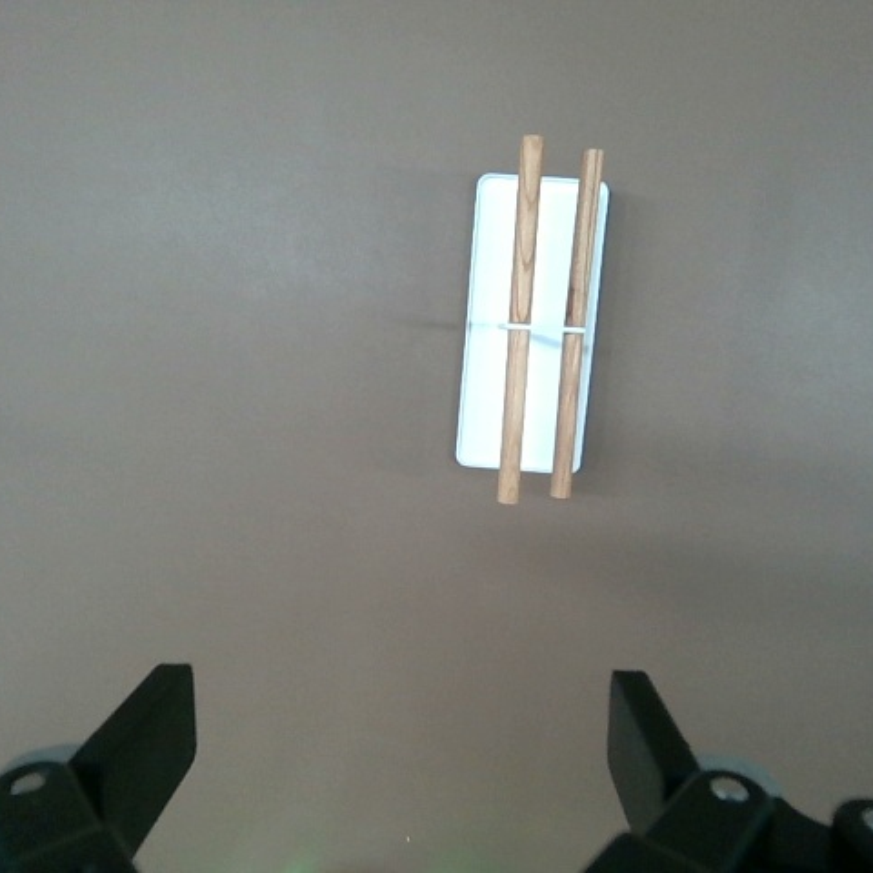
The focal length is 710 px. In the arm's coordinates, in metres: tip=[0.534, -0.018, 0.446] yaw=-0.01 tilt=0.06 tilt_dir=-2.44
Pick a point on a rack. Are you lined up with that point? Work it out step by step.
Rack: at (481, 364)
Going straight down, the gripper lands at: (457, 452)
Offset right in the image ≈ 0.020 m
Offset up in the image ≈ 0.074 m
Image right, in the arm's axes = (cos(yaw), sin(yaw)) = (cos(-0.01), sin(-0.01)) = (1.000, -0.010)
Image up, in the arm's axes = (-sin(yaw), cos(yaw)) = (0.010, 1.000)
Move = offset right × image right + offset up × image up = 0.020 × (1.000, -0.010) + 0.074 × (0.010, 1.000) = (0.021, 0.074) m
New position = tip + move = (0.534, -0.018) + (0.021, 0.074) = (0.555, 0.056) m
Length of the move = √(0.021² + 0.074²) = 0.077 m
Lined up (within 0.02 m)? 0.077 ≥ 0.02, so no
